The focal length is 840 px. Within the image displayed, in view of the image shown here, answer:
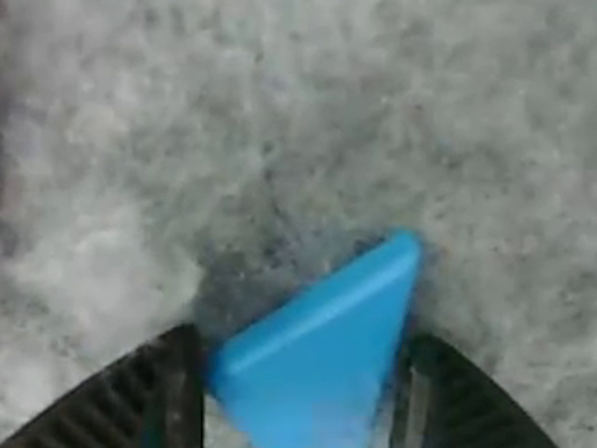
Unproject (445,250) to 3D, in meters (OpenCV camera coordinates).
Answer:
(0.019, 0.003, 0.112)

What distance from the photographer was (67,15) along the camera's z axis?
0.097 meters

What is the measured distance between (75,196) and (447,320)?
0.174ft

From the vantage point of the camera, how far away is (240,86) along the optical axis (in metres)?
0.101

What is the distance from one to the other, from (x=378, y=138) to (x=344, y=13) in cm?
1.6

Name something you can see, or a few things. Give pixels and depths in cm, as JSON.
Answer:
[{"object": "small light-blue triangle", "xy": [317, 365], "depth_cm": 11.2}]

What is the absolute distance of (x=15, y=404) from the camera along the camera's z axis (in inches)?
4.78

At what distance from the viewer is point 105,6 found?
0.316 ft

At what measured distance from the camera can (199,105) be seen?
0.102 m

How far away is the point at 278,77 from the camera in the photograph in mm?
101

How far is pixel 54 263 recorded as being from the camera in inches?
4.38

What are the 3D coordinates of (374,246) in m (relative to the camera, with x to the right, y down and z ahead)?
(0.010, 0.003, 0.111)

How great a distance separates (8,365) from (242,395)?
34mm

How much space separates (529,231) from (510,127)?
15 mm

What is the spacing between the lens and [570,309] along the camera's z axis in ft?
0.380
